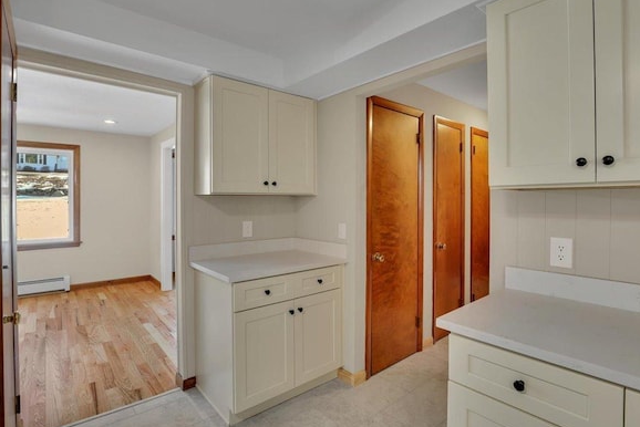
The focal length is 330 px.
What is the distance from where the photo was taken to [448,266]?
10.7ft

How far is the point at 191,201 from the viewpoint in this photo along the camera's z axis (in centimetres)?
236

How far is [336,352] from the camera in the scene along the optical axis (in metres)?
2.48

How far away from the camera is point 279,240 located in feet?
9.39

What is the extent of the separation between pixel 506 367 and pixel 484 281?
280 centimetres

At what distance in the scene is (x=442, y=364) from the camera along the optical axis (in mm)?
2792

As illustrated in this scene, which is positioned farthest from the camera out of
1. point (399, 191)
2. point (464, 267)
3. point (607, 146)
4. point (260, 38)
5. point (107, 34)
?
point (464, 267)

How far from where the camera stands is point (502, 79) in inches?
53.7

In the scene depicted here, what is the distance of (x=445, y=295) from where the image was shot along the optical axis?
324cm

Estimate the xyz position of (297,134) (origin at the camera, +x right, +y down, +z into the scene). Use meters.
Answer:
(-0.18, -0.63, 2.60)

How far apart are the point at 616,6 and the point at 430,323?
2.65 metres

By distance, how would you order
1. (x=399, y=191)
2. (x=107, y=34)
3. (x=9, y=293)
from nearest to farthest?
(x=9, y=293)
(x=107, y=34)
(x=399, y=191)

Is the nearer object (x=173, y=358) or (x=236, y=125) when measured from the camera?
(x=236, y=125)

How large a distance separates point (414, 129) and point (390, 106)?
379mm

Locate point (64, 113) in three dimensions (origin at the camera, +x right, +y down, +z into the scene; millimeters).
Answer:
(-3045, -1196, 3813)

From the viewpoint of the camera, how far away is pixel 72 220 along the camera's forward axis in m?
4.72

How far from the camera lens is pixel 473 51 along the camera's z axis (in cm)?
176

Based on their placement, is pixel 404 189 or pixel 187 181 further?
pixel 404 189

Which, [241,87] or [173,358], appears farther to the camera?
[173,358]

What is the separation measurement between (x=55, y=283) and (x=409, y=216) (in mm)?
4921

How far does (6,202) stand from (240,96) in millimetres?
1482

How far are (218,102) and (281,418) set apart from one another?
2067 millimetres

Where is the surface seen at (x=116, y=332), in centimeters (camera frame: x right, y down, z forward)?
(-210, 123, 336)
